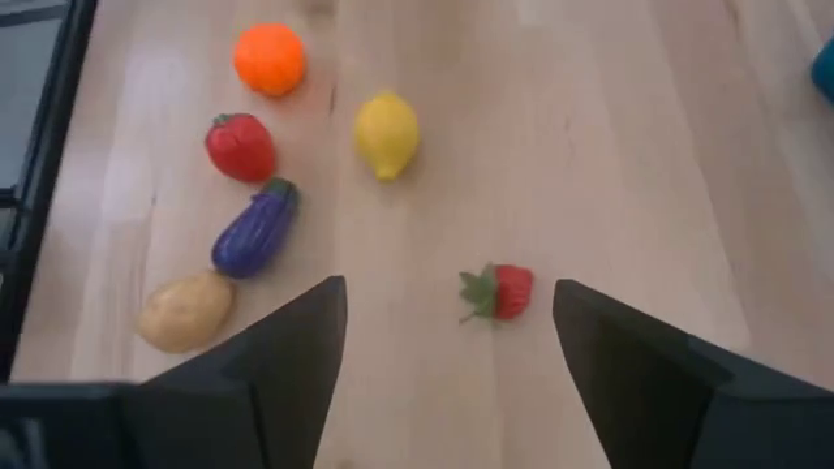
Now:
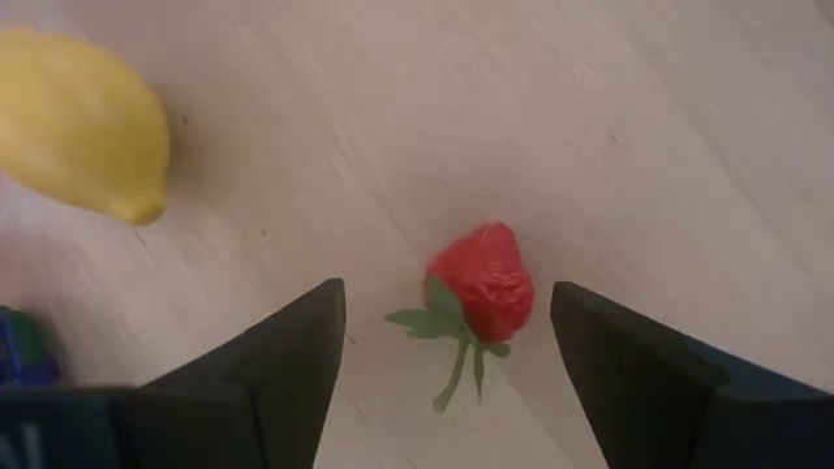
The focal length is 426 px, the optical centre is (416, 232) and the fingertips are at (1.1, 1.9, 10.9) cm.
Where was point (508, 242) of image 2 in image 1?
[528, 279]
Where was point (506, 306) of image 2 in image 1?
[515, 302]
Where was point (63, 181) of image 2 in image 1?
[372, 151]
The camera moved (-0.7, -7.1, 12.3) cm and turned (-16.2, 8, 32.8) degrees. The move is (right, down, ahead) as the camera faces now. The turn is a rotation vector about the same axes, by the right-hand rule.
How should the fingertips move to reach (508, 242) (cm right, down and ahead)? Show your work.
In image 1: (528, 279)
Lens distortion: small
With the camera's turn undone = (528, 279) rotated by (16.2, -8, -32.8) degrees = (445, 112)
Parallax in y = 112 - 242 = -130 px
Pixels from centre = 112 - 232 = -120 px
Depth = (focal length * move down - pixels from centre * move ahead) / parallax = (426 * (-7.1) - (-120) * 12.3) / (-130) = (-3024.6 - (-1476)) / (-130) = -1548.6 / (-130) = 11.9 cm
Right of the camera = (x - centre x) * depth / focal length = (508 - 416) * 11.9 / 426 = 2.6 cm
Down from the camera = (y - centre y) * depth / focal length = (242 - 232) * 11.9 / 426 = 0.3 cm
From the fingertips = (right, down, depth) - fingertips = (2.6, 0.3, 11.9) - (1.1, 1.9, 10.9) = (1.5, -1.6, 1.0) cm
Between the fingers? maybe
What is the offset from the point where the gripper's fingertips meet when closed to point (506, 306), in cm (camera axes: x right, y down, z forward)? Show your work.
In image 1: (515, 302)
Lens distortion: small
With the camera's turn undone = (515, 302) rotated by (16.2, -8, -32.8) degrees = (445, 139)
Parallax in y = 139 - 306 = -167 px
Pixels from centre = 139 - 232 = -93 px
Depth = (focal length * move down - pixels from centre * move ahead) / parallax = (426 * (-7.1) - (-93) * 12.3) / (-167) = (-3024.6 - (-1143.9)) / (-167) = -1880.7 / (-167) = 11.3 cm
Right of the camera = (x - centre x) * depth / focal length = (506 - 416) * 11.3 / 426 = 2.4 cm
Down from the camera = (y - centre y) * depth / focal length = (306 - 232) * 11.3 / 426 = 2.0 cm
From the fingertips = (right, down, depth) - fingertips = (2.4, 2.0, 11.3) - (1.1, 1.9, 10.9) = (1.3, 0.1, 0.4) cm
Between the fingers? yes
